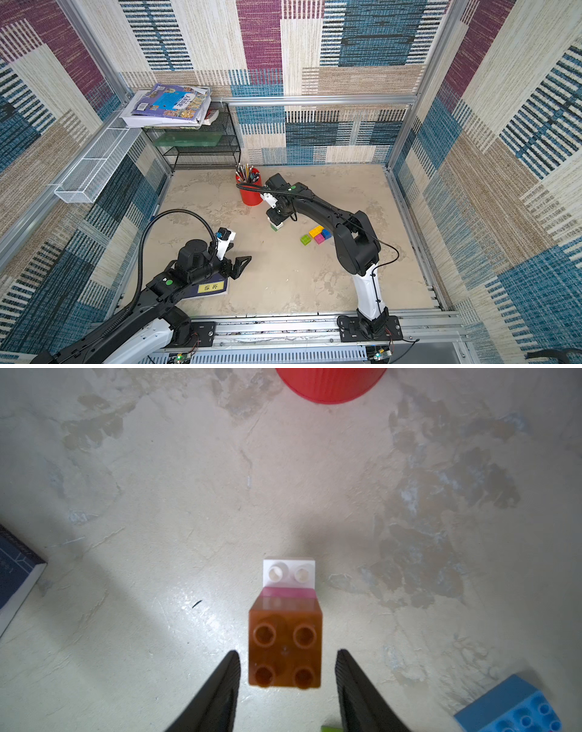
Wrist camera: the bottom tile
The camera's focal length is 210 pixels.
tip-to-brown brick at x=285, y=644 offset (inches; positive means right and up and forward): [-0.1, 0.6, -0.1]
